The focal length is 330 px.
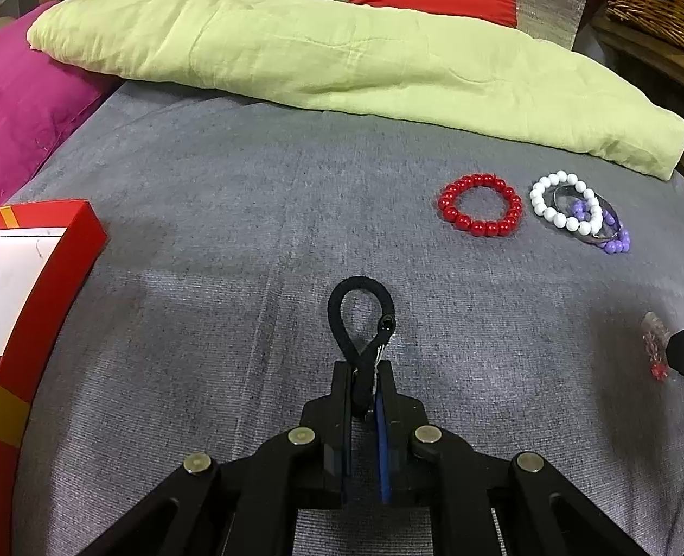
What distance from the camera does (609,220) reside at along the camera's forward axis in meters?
0.201

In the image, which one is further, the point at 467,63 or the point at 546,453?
the point at 467,63

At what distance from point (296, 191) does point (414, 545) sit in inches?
7.76

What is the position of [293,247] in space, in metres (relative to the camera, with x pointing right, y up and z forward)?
(-0.026, 0.016, 0.175)

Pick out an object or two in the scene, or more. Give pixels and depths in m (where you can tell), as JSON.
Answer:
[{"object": "bed", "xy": [194, 216], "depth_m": 0.190}, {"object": "folded blanket", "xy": [357, 69], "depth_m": 0.262}, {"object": "beaded bracelet", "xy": [481, 204]}, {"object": "open box", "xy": [5, 326]}]

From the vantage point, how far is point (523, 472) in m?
0.059

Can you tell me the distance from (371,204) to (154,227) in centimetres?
13.8

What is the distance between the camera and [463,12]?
53.6cm

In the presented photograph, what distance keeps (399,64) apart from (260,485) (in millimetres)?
323

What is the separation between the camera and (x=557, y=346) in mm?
137

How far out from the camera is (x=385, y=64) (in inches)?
10.26

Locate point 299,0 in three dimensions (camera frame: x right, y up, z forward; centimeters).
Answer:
(-5.5, 32.5, 28.7)

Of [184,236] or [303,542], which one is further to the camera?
[184,236]

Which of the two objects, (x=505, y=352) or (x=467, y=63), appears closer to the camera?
(x=505, y=352)

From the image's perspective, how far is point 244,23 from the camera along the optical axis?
0.764 ft

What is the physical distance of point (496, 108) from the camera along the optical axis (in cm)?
27.9

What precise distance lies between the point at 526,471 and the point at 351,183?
0.191 m

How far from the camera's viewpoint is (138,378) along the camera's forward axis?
4.85 inches
